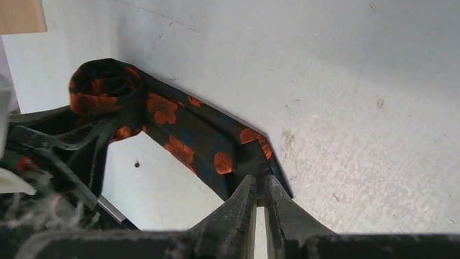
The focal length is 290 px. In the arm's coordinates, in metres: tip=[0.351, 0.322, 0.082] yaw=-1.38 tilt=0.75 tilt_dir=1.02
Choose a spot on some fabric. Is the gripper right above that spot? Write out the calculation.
Fabric: pixel (197, 132)
Going straight down, the gripper lands at: (319, 135)
Offset right in the picture ~ -0.110 m
Offset up in the picture ~ -0.016 m
Picture right, in the arm's axes = (cos(yaw), sin(yaw)) = (cos(-1.38), sin(-1.38)) = (0.190, -0.982)
Picture up, in the arm's axes = (-sin(yaw), cos(yaw)) = (0.982, 0.190)
Move = offset right * picture right + offset up * picture up = -0.110 * (0.190, -0.982) + (-0.016) * (0.982, 0.190) = (-0.037, 0.105) m
Goal = tip + move = (0.351, 0.322) + (-0.037, 0.105) = (0.314, 0.427) m
Length of the move = sqrt((-0.037)**2 + 0.105**2) = 0.111 m
Lined up (within 0.02 m)? 0.111 >= 0.02, so no
